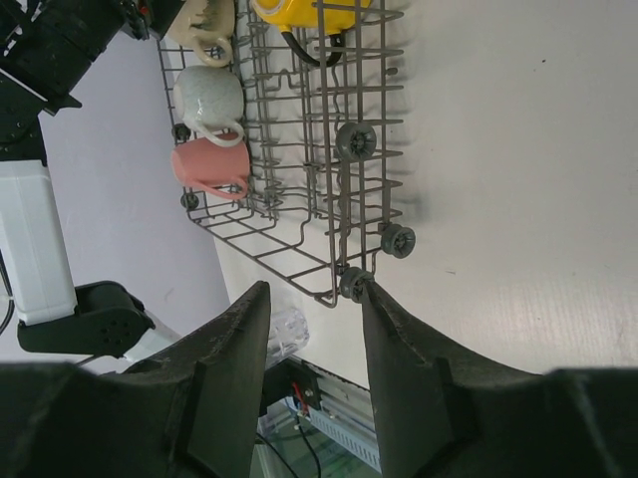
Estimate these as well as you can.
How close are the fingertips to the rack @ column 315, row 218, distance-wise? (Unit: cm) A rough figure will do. 37cm.
